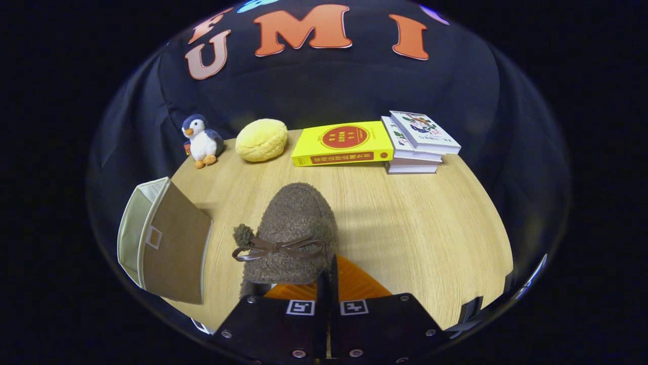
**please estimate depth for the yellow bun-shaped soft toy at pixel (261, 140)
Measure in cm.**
40.6 centimetres.

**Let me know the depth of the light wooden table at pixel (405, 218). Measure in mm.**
308 millimetres.

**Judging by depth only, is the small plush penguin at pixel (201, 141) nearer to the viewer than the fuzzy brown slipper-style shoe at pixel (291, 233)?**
No.

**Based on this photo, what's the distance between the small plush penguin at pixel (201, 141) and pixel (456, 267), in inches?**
32.1 inches.

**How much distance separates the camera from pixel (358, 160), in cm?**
39.6 centimetres.

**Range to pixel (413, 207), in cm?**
32.3 centimetres.

